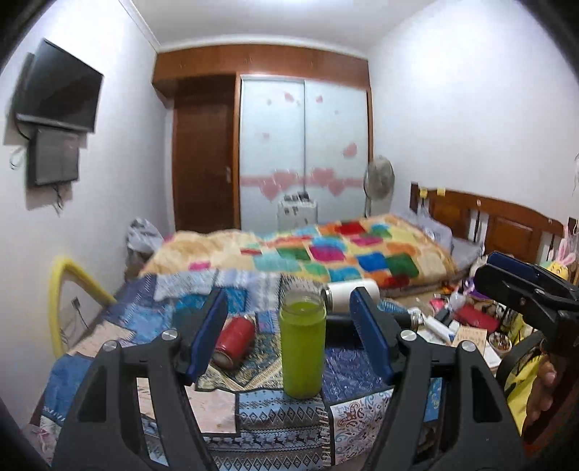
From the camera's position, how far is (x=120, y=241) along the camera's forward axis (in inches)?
57.66

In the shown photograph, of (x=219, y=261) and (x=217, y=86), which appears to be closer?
(x=219, y=261)

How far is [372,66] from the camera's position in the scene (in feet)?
6.580

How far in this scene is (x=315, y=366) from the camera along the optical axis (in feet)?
0.904

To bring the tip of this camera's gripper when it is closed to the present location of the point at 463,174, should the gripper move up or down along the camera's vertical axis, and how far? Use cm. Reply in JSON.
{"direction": "up", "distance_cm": 44.5}

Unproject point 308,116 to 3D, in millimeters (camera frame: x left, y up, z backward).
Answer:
(-197, 1279, -2188)

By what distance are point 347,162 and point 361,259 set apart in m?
1.701

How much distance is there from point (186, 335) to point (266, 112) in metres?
2.445

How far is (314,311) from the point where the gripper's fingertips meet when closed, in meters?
0.152

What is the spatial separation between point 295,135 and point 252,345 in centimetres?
221.8

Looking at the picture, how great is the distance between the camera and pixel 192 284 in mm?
718

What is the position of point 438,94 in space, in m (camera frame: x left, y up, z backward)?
(-1.170, 1.093, -1.197)

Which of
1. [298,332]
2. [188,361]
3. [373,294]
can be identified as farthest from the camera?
[373,294]

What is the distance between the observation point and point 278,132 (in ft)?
7.201

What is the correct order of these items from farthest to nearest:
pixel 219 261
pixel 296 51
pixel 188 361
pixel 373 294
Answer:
pixel 296 51, pixel 219 261, pixel 373 294, pixel 188 361

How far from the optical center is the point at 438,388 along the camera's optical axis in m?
0.262

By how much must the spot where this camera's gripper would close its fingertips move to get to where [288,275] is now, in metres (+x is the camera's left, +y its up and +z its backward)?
(0.005, -0.116, -0.667)

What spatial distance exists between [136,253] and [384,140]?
8.804ft

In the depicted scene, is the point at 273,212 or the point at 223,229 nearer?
the point at 273,212

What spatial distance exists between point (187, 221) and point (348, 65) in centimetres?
291.7

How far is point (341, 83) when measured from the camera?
6.932ft

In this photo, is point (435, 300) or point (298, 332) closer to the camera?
point (298, 332)

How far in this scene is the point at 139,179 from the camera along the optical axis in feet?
6.051

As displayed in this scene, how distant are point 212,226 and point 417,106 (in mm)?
2789

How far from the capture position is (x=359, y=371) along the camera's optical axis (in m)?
0.340

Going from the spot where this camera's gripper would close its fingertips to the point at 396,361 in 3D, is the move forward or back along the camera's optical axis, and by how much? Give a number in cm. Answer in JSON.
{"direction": "back", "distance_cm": 6.7}

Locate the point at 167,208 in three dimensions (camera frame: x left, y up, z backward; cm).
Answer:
(167.3, 34.2, -270.8)
